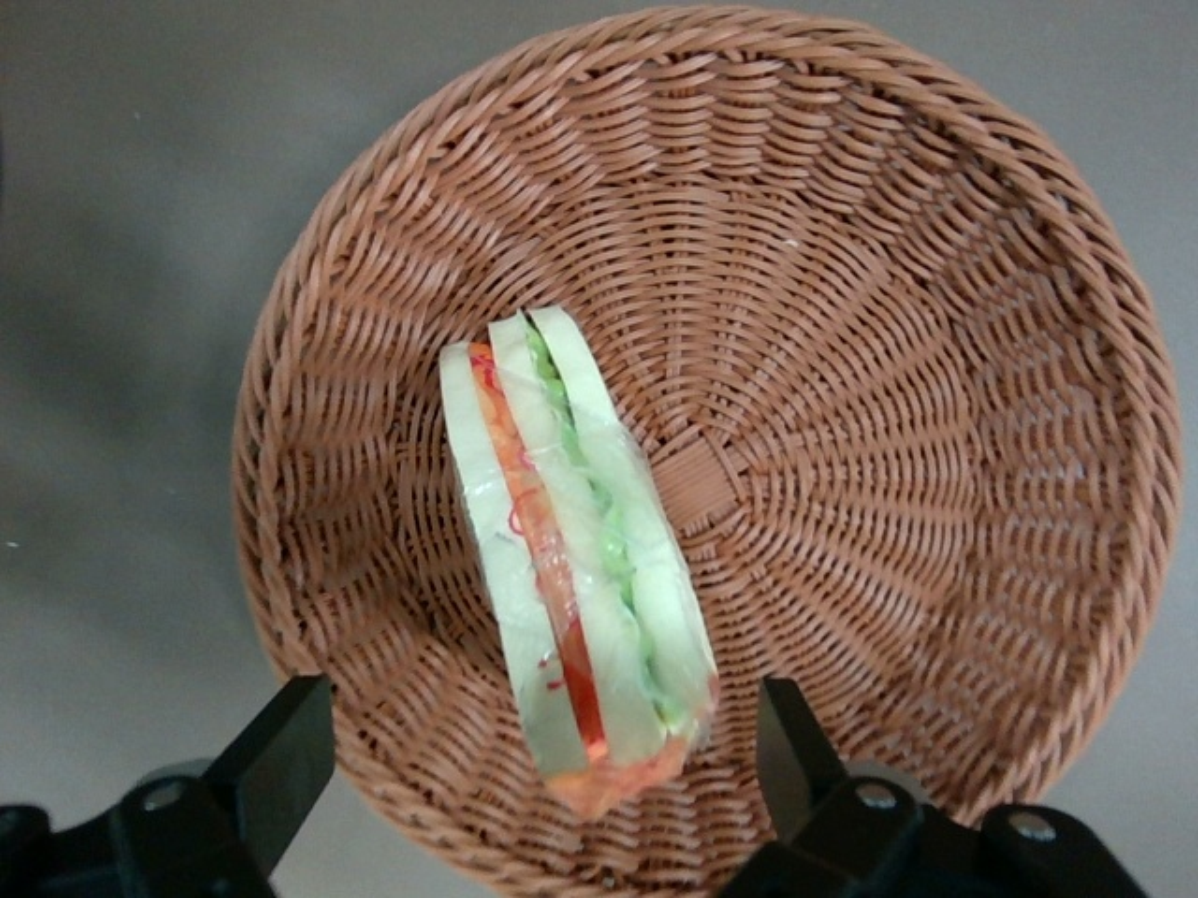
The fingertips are 12 centimeters off the table.
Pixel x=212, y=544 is 0 centimeters above the table.
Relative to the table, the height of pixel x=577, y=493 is 8 centimeters.
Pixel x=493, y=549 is 9 centimeters above the table.
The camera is 28 centimeters above the table.
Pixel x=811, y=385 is 2 centimeters above the table.
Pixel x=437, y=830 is 6 centimeters above the table.
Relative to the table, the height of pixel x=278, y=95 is 0 centimeters.
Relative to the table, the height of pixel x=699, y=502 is 2 centimeters.
